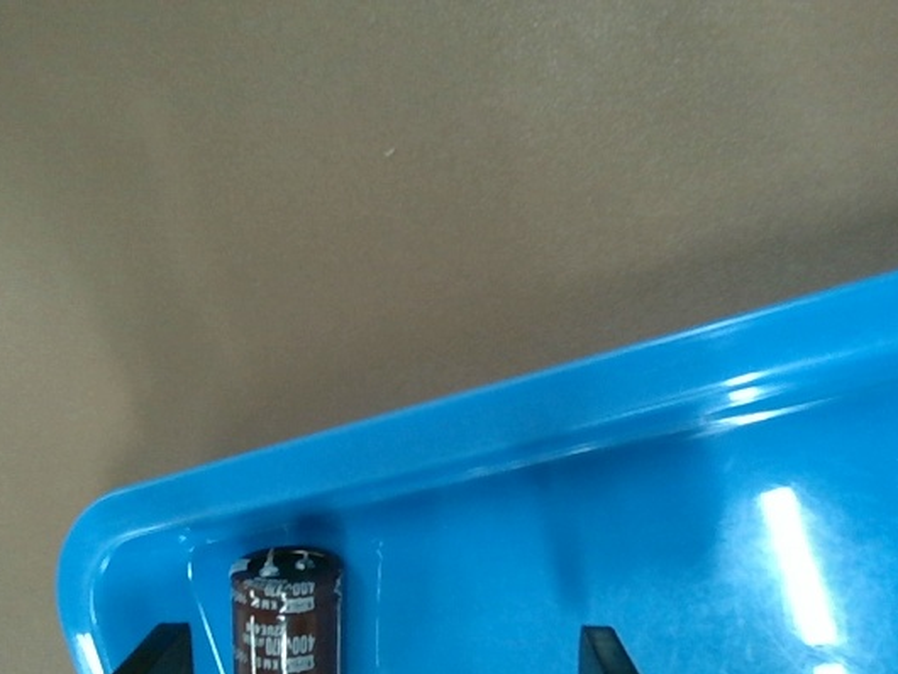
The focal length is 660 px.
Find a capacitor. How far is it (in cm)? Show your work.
Pixel: (287, 644)
Edge pixels: (234, 648), (341, 648)
Size in pixels = 341 − 234 = 107 px
Physical size ≈ 2.8 cm
Distance = focal length × physical size ÷ size in pixels = 660 × 2.8 ÷ 107 = 17.3 cm
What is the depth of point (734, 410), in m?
0.15
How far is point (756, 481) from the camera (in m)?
0.15
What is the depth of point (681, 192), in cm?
15.1
